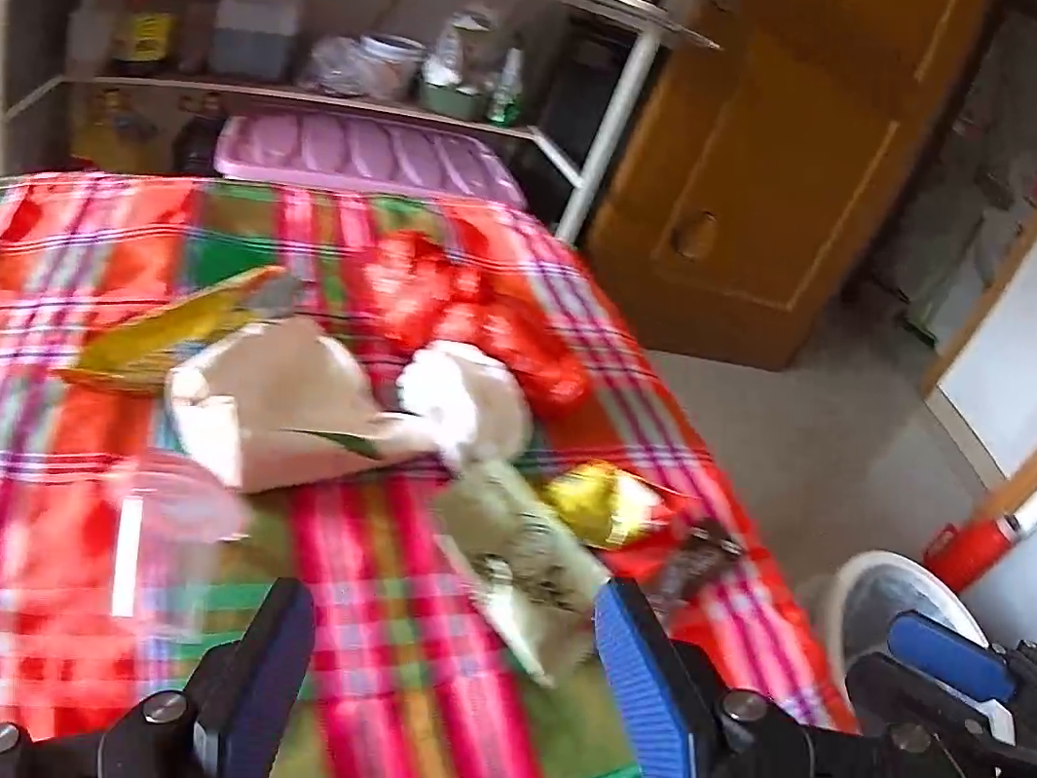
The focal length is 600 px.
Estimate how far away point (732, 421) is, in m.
1.345
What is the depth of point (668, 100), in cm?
96.6
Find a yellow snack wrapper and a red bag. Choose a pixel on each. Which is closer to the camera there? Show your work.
Yellow snack wrapper: at (133, 355), depth: about 20.7 cm
Red bag: at (415, 294), depth: about 26.6 cm
Comparison: 20.7 < 26.6
Closer: yellow snack wrapper
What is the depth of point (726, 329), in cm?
143.5
